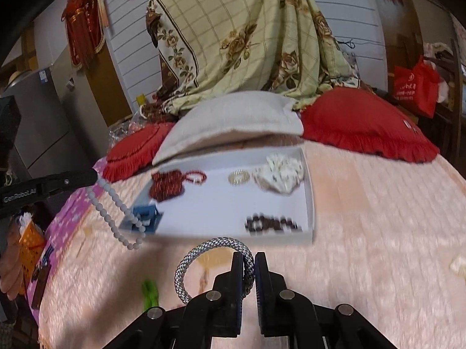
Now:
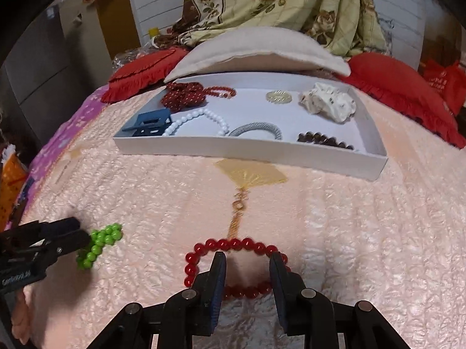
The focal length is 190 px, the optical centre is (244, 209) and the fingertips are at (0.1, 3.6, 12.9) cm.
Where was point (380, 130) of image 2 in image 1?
[321, 194]
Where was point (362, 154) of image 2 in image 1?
[290, 235]
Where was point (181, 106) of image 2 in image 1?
[165, 196]
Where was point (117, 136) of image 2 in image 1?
[121, 227]
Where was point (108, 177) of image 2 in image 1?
[118, 259]
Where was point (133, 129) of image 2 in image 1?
[131, 223]
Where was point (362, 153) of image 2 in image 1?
[289, 234]
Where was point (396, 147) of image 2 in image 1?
[341, 201]
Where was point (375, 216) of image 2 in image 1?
[305, 279]
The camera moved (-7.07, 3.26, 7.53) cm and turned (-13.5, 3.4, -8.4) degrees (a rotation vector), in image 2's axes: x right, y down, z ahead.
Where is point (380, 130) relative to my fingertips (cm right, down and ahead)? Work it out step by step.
In image 1: (321, 194)
Lens distortion: too large to triangulate
Estimated depth ≈ 21.2 cm
Right of the camera ≈ 20.5 cm
Down from the camera ≈ -11.8 cm
From the fingertips = (right, down, depth) - fingertips = (20.5, -11.8, 21.2) - (0.1, 3.6, 12.9) = (20.4, -15.4, 8.3) cm
Between the fingers? no
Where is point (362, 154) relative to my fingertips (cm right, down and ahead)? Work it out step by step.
In image 1: (290, 235)
Lens distortion: too large to triangulate
Estimated depth ≈ 14.2 cm
Right of the camera ≈ 10.7 cm
Down from the camera ≈ -5.0 cm
From the fingertips = (right, down, depth) - fingertips = (10.7, -5.0, 14.2) - (0.1, 3.6, 12.9) = (10.6, -8.6, 1.3) cm
Between the fingers? no
